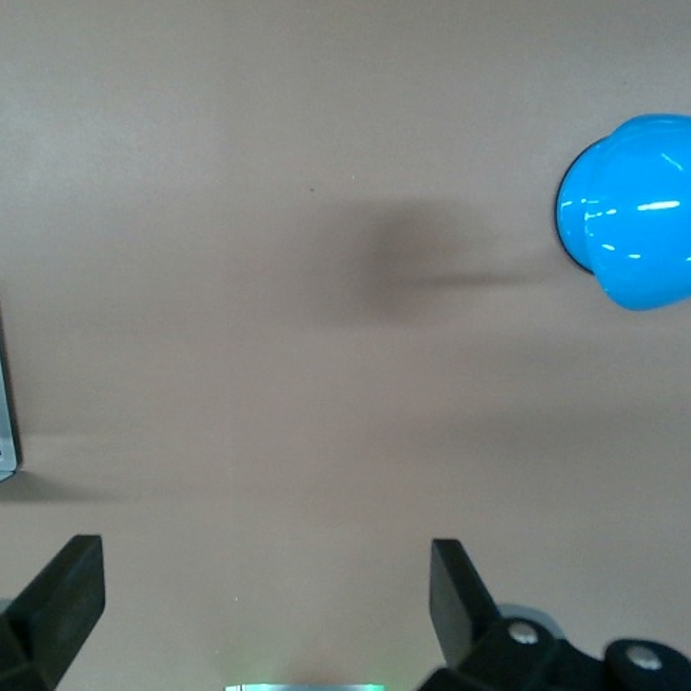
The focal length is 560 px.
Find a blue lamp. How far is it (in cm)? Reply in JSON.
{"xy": [661, 205], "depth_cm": 31.5}
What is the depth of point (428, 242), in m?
0.554
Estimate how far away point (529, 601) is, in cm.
64.4
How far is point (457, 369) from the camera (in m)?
0.583
